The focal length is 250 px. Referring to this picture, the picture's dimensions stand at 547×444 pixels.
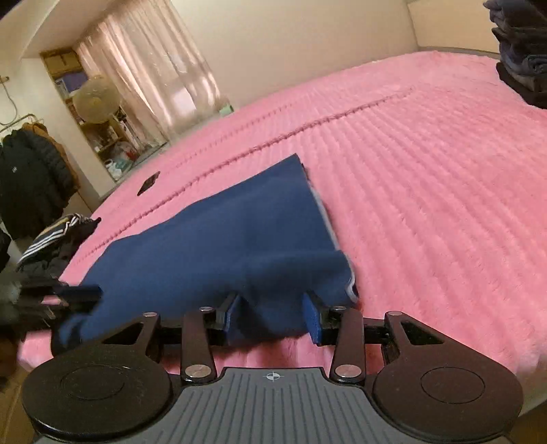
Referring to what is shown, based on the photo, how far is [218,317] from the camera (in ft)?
0.325

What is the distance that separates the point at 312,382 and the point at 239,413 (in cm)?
1.9

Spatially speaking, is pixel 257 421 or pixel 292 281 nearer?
pixel 257 421

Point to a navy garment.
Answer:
(218,239)

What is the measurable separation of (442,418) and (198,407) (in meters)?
0.052

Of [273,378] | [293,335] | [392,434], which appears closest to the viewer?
[392,434]

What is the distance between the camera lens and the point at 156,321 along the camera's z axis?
8.1cm

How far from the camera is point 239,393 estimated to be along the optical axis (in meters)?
0.048

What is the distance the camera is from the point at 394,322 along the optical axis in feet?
0.261

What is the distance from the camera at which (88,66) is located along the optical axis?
1448mm

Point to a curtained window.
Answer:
[154, 85]

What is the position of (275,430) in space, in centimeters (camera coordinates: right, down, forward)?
(0.0, 3.7, 3.8)

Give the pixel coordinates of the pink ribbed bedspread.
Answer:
(427,191)

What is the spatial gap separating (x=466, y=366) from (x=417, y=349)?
16 mm

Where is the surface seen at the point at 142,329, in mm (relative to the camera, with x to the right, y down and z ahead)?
(-45, 32, 74)

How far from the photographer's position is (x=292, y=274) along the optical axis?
0.461ft

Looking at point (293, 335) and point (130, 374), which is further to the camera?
point (293, 335)

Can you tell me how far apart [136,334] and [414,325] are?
9.7 centimetres

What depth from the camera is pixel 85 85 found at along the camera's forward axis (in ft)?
4.578

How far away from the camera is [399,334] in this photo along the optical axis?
0.070 metres
